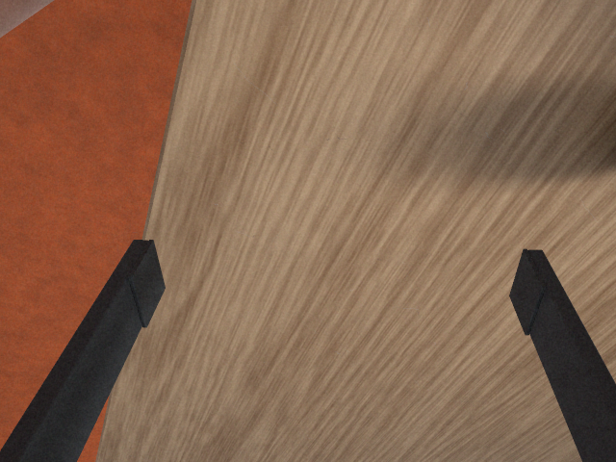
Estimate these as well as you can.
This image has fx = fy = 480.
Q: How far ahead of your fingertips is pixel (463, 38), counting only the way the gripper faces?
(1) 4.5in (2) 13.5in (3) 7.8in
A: (1) 4.5in
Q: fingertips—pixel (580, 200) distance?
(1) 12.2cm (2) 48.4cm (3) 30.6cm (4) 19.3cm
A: (4) 19.3cm
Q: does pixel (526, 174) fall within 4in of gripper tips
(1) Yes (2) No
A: (2) No
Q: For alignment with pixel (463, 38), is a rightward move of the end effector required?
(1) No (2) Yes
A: (2) Yes
